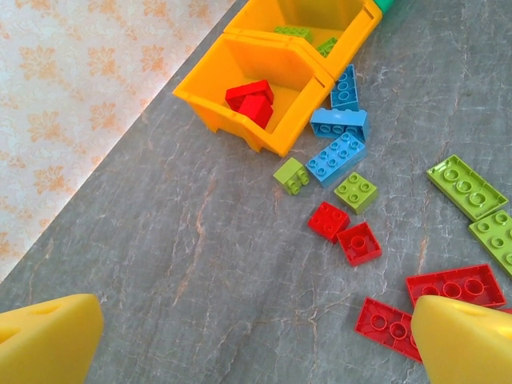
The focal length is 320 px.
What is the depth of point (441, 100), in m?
0.36
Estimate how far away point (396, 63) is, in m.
0.41
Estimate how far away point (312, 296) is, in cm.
31.8
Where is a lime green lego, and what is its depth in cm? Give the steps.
Pixel: (462, 186)
Edges: (440, 163), (492, 212)
Apparent size = sqrt((492 - 440)^2 + (212 - 163)^2) = 71 px
True size: about 6.4 cm
Depth = focal length * true size / apparent size = 320 * 6.4 / 71 = 28.8 cm
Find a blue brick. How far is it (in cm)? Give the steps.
Pixel: (346, 151)
Edges: (314, 177), (359, 141)
Apparent size = sqrt((359 - 314)^2 + (177 - 141)^2) = 58 px
True size: about 6.4 cm
Depth = focal length * true size / apparent size = 320 * 6.4 / 58 = 35.3 cm
